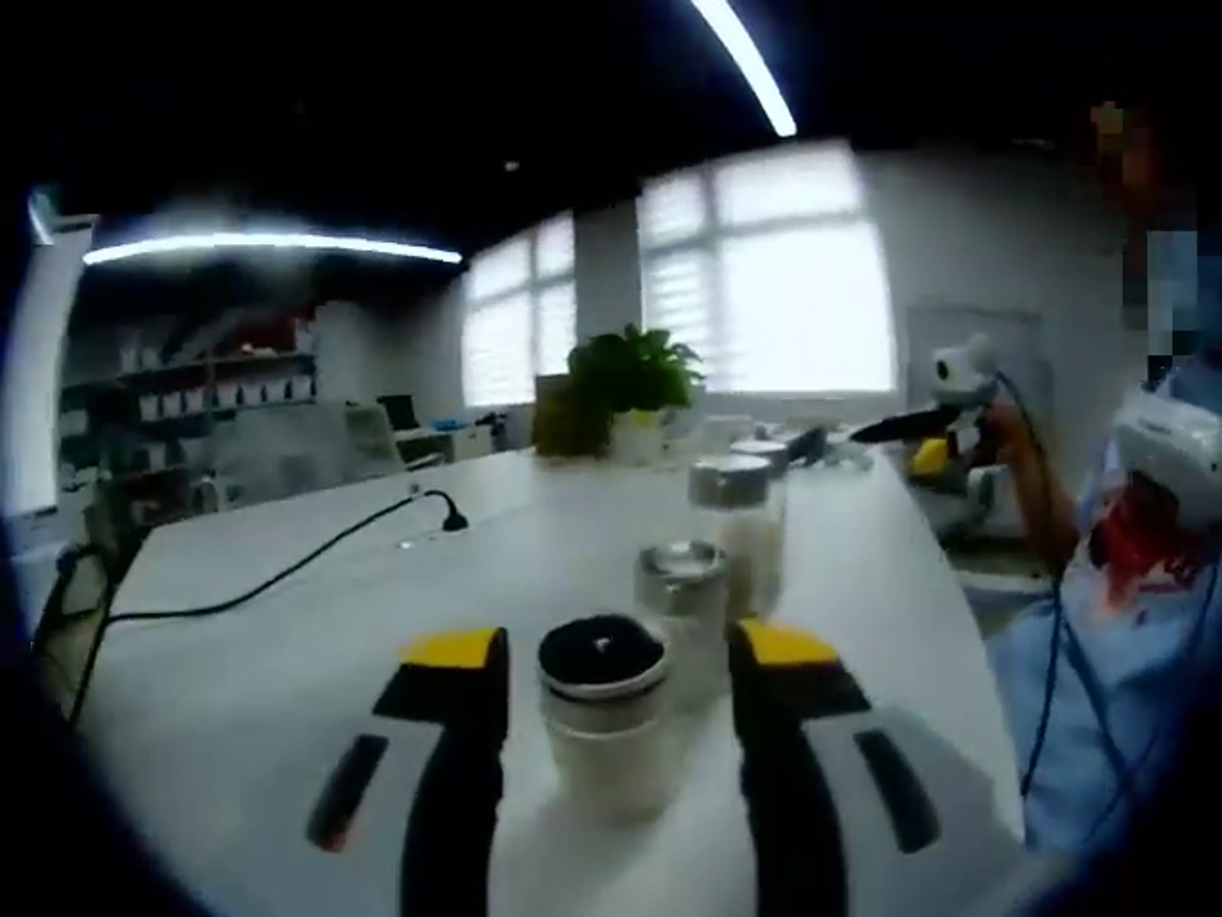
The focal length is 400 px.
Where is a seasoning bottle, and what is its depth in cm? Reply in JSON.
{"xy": [728, 486], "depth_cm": 23.7}
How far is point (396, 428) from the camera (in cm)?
302.0
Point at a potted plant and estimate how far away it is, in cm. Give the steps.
Pixel: (634, 373)
Endpoints: (599, 431), (659, 329)
Apparent size = √((659 − 599)² + (431 − 329)²) = 118 px
Real size ≈ 33.4 cm
Depth = focal length × real size ÷ apparent size = 400 × 33.4 ÷ 118 = 113.2 cm
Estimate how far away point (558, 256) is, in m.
3.332
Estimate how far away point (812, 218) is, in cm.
208.4
